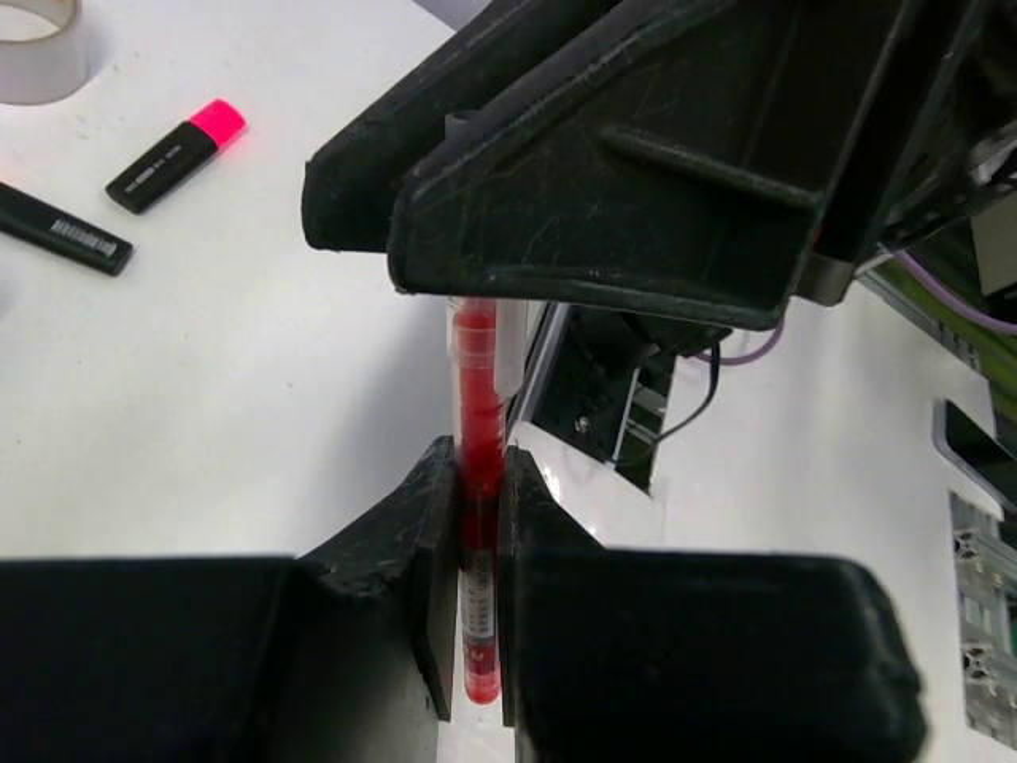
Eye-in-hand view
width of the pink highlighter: 2.7 cm
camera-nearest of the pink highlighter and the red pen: the red pen
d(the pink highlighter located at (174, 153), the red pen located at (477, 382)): 38.7 cm
